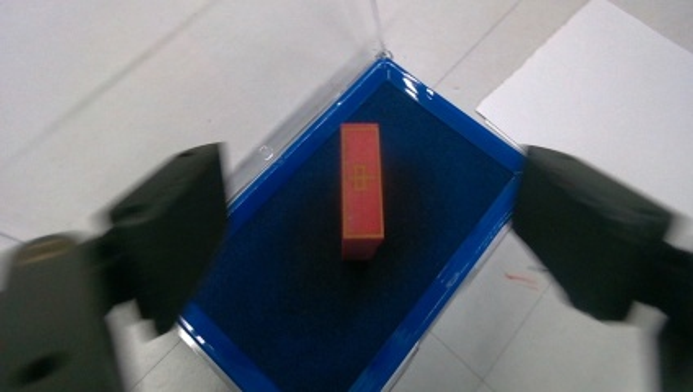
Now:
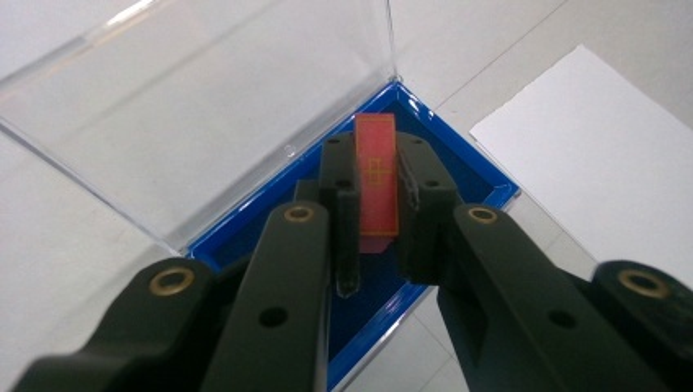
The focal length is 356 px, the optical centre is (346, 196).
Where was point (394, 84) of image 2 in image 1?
[383, 61]
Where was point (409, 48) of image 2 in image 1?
[397, 19]
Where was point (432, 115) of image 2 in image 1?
[431, 94]
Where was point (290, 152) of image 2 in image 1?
[267, 155]
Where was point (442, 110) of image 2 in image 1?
[442, 87]
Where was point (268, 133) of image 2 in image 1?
[242, 134]
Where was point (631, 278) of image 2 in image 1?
on the gripper
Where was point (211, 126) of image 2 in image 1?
[175, 133]
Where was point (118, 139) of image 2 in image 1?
[67, 159]
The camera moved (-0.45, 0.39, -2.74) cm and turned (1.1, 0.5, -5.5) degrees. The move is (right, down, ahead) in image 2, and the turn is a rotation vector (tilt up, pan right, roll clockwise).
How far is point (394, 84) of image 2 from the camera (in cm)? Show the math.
Same point in image 1: (383, 61)
Lens distortion: small
With the camera's turn undone = (383, 61) rotated by (-1.1, -0.5, 5.5) degrees = (392, 73)
Shift in y = 73 - 84 = -11 px
Pixels from centre = 73 - 196 = -123 px
Depth = (focal length * move down - pixels from centre * move ahead) / shift = (356 * 0.39 - (-123) * (-2.74)) / (-11) = (138.84 - 337.02) / (-11) = -198.18 / (-11) = 18.0 cm
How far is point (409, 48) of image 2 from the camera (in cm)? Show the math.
Same point in image 1: (397, 19)
Lens distortion: small
With the camera's turn undone = (397, 19) rotated by (-1.1, -0.5, 5.5) degrees = (410, 33)
Shift in y = 33 - 48 = -15 px
Pixels from centre = 33 - 196 = -163 px
Depth = (focal length * move down - pixels from centre * move ahead) / shift = (356 * 0.39 - (-163) * (-2.74)) / (-15) = (138.84 - 446.62) / (-15) = -307.78 / (-15) = 20.5 cm
